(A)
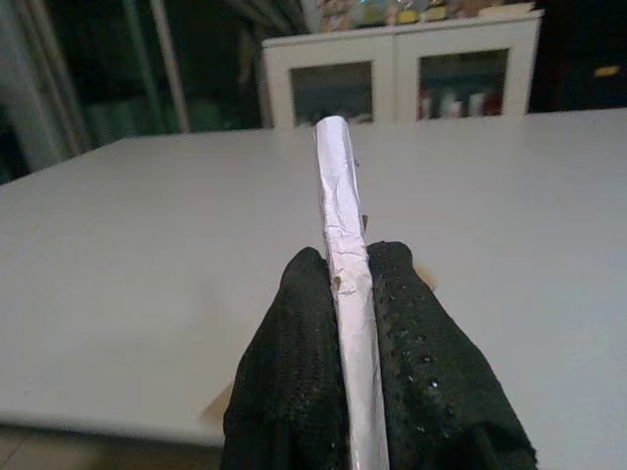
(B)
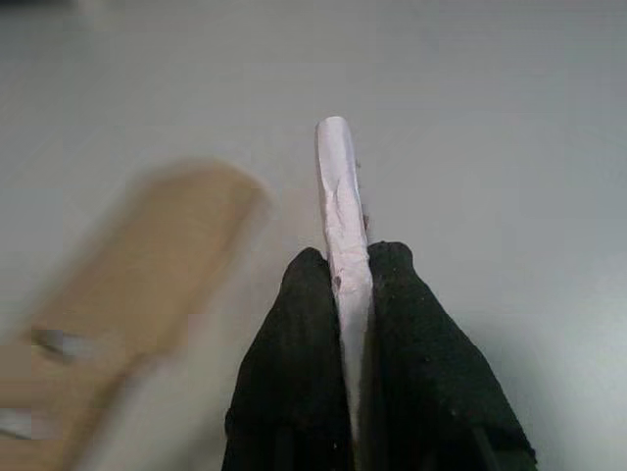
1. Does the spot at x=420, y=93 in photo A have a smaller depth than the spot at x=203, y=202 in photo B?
No
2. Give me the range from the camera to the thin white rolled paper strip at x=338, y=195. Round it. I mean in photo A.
Approx. 10 centimeters
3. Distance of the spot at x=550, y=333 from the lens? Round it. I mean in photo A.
Approx. 22 centimeters
